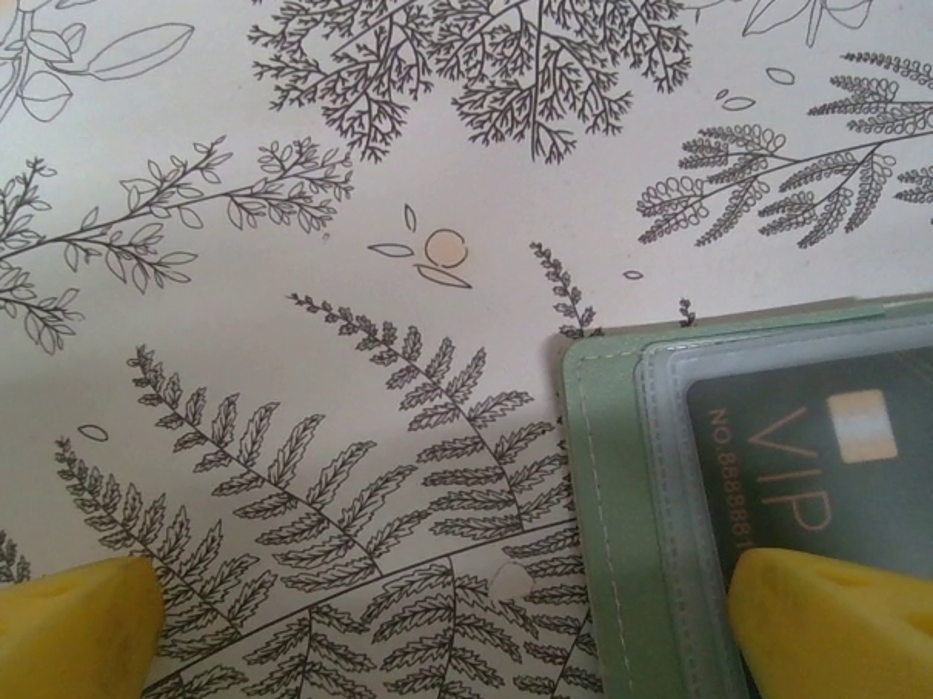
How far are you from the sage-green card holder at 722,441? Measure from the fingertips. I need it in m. Approximately 0.049 m.
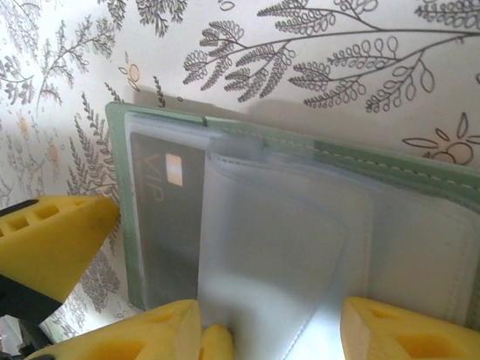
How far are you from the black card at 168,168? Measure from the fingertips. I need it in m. Approximately 0.064 m.
